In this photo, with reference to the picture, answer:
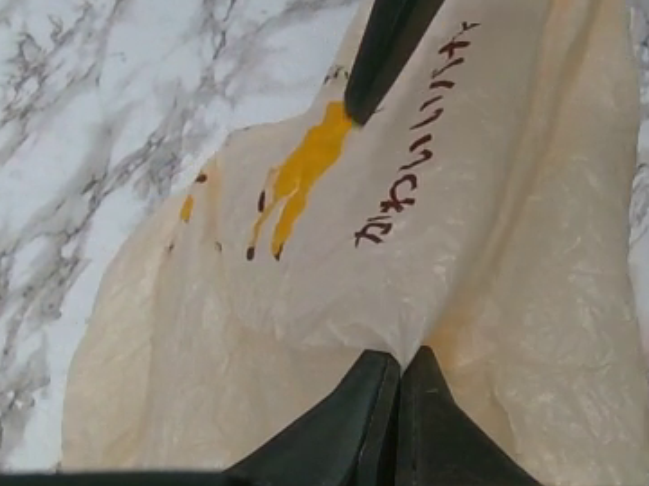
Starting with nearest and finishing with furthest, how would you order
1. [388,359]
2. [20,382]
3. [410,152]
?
[388,359] < [410,152] < [20,382]

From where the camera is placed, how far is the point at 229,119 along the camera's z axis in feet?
1.865

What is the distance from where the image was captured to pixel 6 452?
0.465 m

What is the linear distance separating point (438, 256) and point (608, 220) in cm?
5.3

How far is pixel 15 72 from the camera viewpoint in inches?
24.10

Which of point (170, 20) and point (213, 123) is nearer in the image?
point (213, 123)

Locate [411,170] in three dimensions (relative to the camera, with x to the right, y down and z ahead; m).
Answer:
(0.019, -0.016, 0.154)

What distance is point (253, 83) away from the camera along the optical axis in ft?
1.912

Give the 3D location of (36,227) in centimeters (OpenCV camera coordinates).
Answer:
(-20.3, -1.0, 54.0)

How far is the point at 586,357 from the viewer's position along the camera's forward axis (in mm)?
148

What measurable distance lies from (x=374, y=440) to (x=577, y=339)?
0.077 meters

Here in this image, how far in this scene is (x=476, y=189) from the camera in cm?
14.9

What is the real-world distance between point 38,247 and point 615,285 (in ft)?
1.516

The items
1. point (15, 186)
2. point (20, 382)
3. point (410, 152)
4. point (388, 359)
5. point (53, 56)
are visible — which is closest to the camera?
point (388, 359)

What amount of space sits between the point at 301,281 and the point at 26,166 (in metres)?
0.466

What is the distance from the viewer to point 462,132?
15.7 centimetres

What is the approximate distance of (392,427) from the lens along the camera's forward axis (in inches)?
3.88

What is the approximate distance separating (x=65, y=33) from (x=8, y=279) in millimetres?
226

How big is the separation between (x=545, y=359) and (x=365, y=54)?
0.074 meters

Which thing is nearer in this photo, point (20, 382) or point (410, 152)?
point (410, 152)

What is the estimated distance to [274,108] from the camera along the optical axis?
56.9 centimetres

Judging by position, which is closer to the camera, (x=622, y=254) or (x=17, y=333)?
(x=622, y=254)

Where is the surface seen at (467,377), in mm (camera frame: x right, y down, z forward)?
(31, 29, 146)
